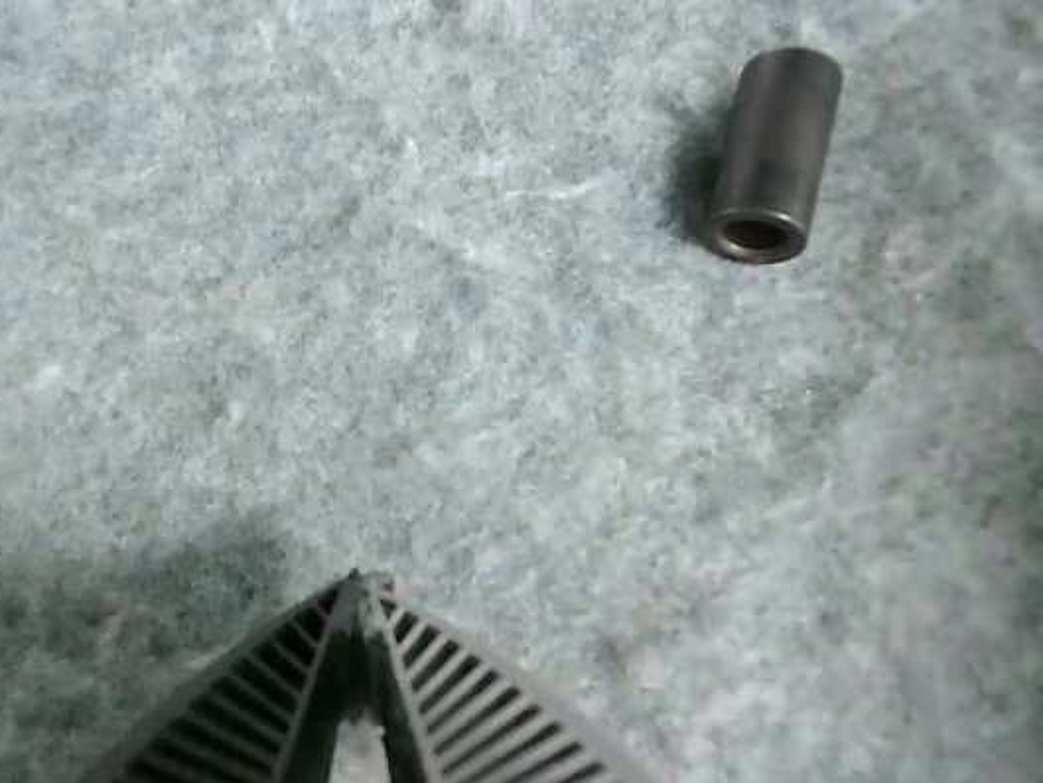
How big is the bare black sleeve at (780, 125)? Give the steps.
True size ≈ 3.7 cm
Edge pixels: (747, 261), (800, 49)
Apparent size = √((800 − 747)² + (261 − 49)²) = 219 px
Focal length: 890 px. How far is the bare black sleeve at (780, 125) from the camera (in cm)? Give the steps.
Depth = focal length × true size / apparent size = 890 × 3.7 / 219 = 15.0 cm
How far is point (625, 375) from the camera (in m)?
0.157
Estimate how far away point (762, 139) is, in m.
0.153
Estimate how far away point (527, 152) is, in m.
0.166
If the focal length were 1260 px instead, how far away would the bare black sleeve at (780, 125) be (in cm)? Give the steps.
Depth = focal length × true size / apparent size = 1260 × 3.7 / 219 = 21.3 cm
